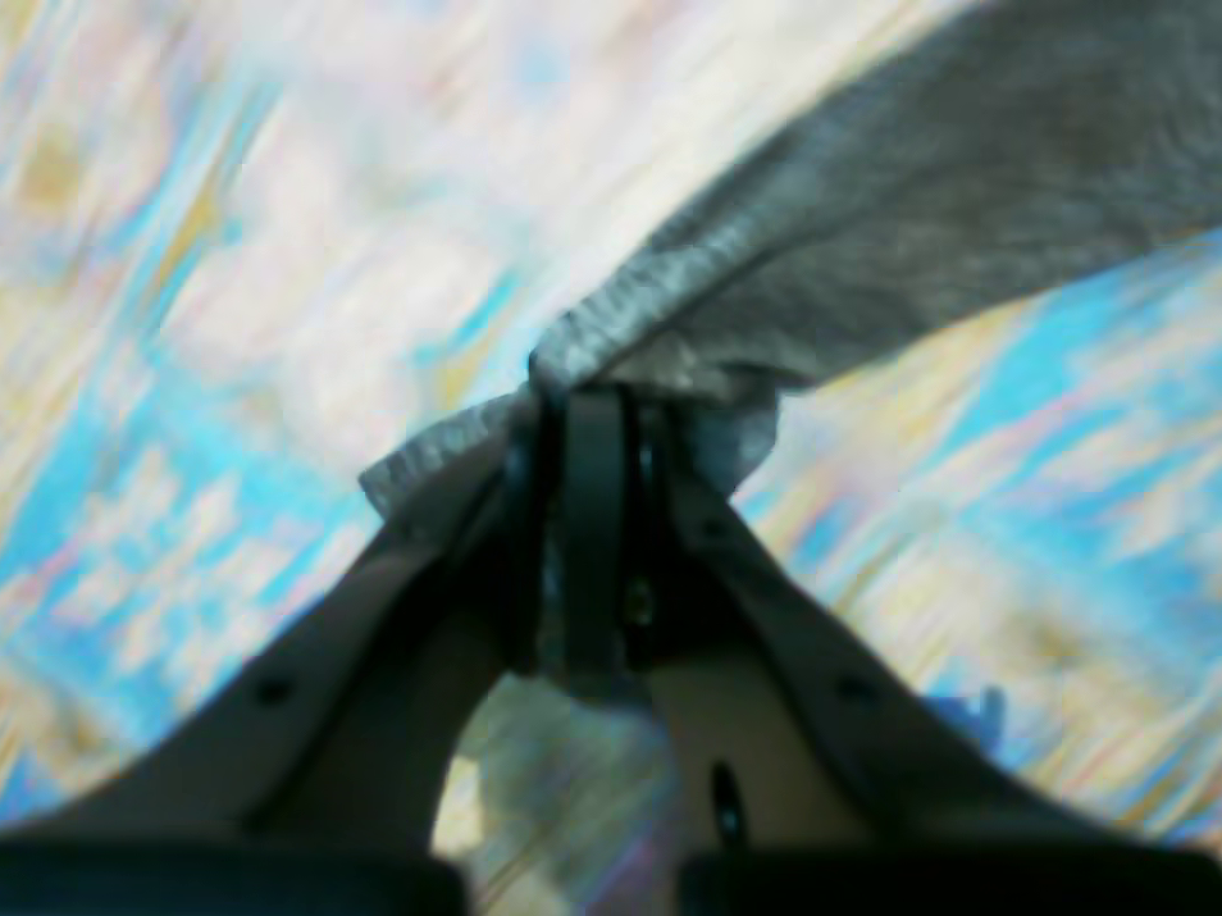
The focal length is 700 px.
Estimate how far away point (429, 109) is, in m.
0.180
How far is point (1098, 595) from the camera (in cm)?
17.8
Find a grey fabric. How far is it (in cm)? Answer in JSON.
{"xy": [1079, 130], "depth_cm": 15.4}
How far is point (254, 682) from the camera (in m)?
0.064
